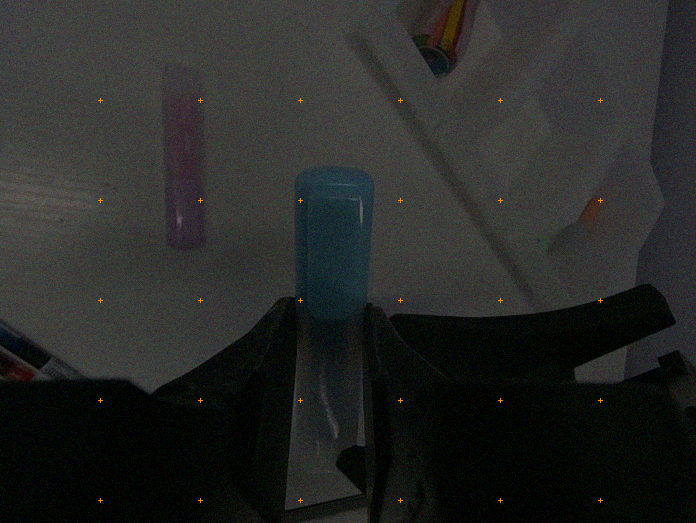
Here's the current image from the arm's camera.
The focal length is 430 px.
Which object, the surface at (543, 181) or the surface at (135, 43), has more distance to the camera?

surface at (543, 181)

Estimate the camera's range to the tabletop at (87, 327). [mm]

265

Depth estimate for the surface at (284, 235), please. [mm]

329

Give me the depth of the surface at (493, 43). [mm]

430

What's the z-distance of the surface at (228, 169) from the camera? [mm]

304

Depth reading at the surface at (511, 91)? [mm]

344

